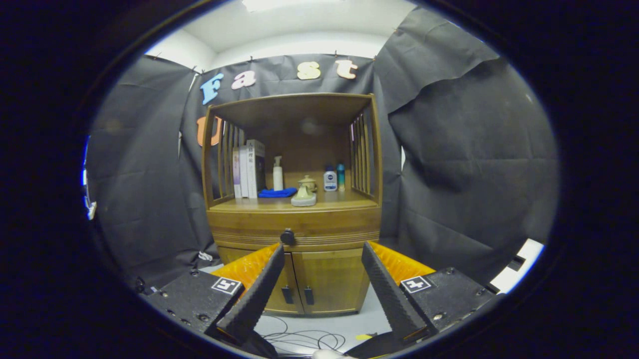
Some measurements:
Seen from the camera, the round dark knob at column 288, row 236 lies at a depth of 40.2 centimetres.
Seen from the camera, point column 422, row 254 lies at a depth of 68.9 centimetres.
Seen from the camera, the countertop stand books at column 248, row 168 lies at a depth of 60.2 centimetres.
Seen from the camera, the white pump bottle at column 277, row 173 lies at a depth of 72.2 centimetres.
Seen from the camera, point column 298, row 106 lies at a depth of 49.7 centimetres.
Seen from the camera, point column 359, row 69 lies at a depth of 99.5 centimetres.
